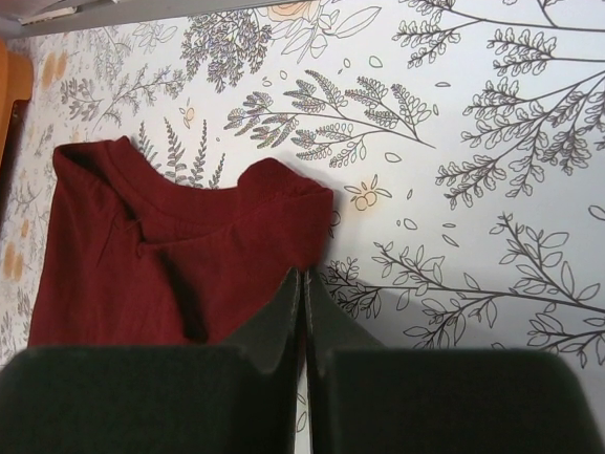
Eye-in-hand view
Need depth of point (513, 156) from the camera. Report lengths in cm. Return JSON.
Answer:
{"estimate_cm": 11.2}
How much more remote from the camera is point (455, 213) than point (595, 266) in cm? Return JSON.
Answer:
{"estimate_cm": 2.4}
does point (573, 323) sit closer to the lens than point (483, 384) does
Return JSON.
Answer:
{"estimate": false}
how much further back is point (290, 34) compared to point (361, 135)
Report lengths in cm. Return JSON.
Answer:
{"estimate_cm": 3.2}
